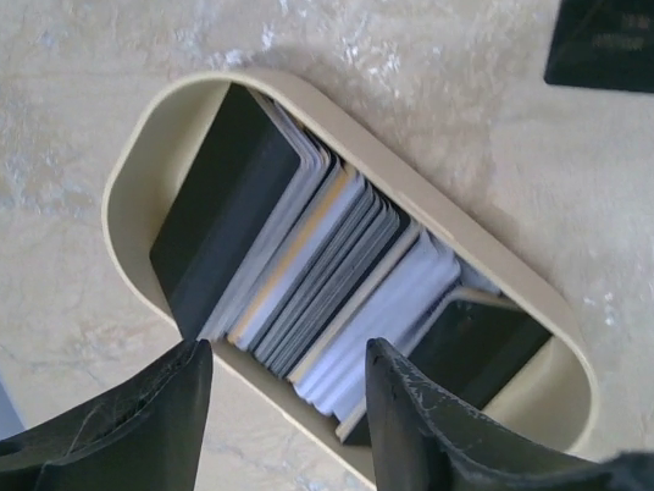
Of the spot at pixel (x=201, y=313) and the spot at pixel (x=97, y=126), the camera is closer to the spot at pixel (x=201, y=313).
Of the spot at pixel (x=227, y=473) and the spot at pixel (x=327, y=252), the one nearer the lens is the spot at pixel (x=327, y=252).
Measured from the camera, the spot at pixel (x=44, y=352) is 30.0 cm away.
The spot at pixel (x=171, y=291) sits 20.5 cm from the camera.
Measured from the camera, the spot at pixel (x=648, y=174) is 18.2 cm away.
